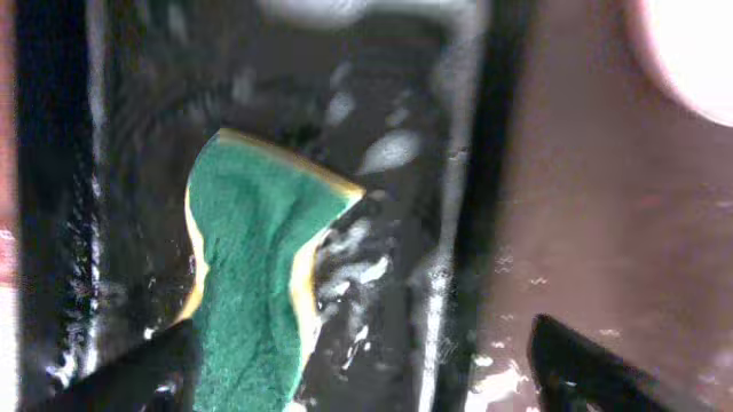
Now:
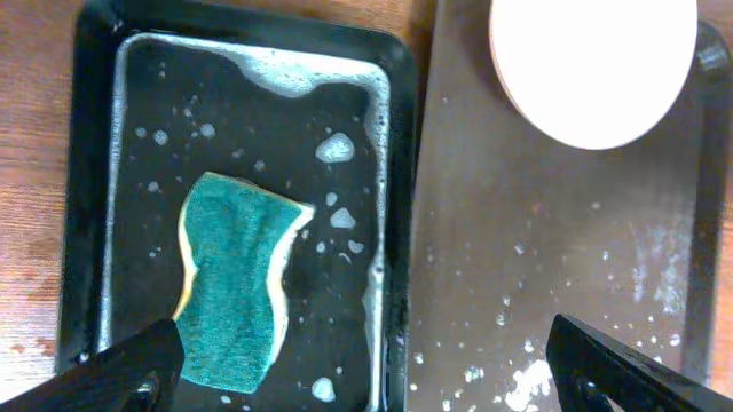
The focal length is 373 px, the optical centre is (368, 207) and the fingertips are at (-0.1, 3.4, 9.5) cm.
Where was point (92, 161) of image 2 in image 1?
[56, 108]
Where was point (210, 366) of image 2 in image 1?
[220, 393]
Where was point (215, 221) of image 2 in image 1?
[231, 206]
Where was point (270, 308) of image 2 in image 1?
[294, 319]
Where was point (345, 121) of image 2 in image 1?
[409, 71]
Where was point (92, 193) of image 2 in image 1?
[59, 150]
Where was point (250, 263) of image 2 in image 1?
[272, 262]
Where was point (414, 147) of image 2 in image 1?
[508, 114]
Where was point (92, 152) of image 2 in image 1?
[56, 95]
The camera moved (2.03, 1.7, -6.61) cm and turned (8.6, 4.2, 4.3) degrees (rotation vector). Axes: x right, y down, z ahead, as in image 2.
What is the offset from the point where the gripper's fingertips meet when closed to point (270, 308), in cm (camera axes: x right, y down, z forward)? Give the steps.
Match in image 1: (294, 319)
Lens distortion: small
Without the rotation = (294, 319) rotated by (-8.6, -4.2, -4.3) degrees = (271, 393)
Disparity in y = 393 − 308 = 85 px
Pixels from centre = 393 − 207 = 186 px
Depth = (focal length × move down − pixels from centre × move ahead) ÷ disparity = (373 × 1.7 − 186 × (-6.61)) ÷ 85 = (634.1 − (-1229.46)) ÷ 85 = 1863.56 ÷ 85 = 21.9 cm
Right of the camera = (x − centre x) × depth ÷ focal length = (270 − 368) × 21.9 ÷ 373 = -5.8 cm
Down from the camera = (y − centre y) × depth ÷ focal length = (308 − 207) × 21.9 ÷ 373 = 5.9 cm
From the fingertips = (right, down, depth) − fingertips = (-5.8, 5.9, 21.9) − (-0.1, 3.4, 9.5) = (-5.7, 2.5, 12.4) cm
Between the fingers? no
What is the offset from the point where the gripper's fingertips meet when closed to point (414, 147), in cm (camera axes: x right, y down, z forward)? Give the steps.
Match in image 1: (508, 114)
Lens distortion: small
Without the rotation = (508, 114) rotated by (-8.6, -4.2, -4.3) degrees = (469, 165)
Disparity in x = 469 − 414 = 55 px
Pixels from centre = 469 − 368 = 101 px
Depth = (focal length × move right − pixels from centre × move ahead) ÷ disparity = (373 × 2.03 − 101 × (-6.61)) ÷ 55 = (757.19 − (-667.61)) ÷ 55 = 1424.8 ÷ 55 = 25.9 cm
Right of the camera = (x − centre x) × depth ÷ focal length = (414 − 368) × 25.9 ÷ 373 = 3.2 cm
Down from the camera = (y − centre y) × depth ÷ focal length = (147 − 207) × 25.9 ÷ 373 = -4.2 cm
From the fingertips = (right, down, depth) − fingertips = (3.2, -4.2, 25.9) − (-0.1, 3.4, 9.5) = (3.3, -7.6, 16.4) cm
Between the fingers? no
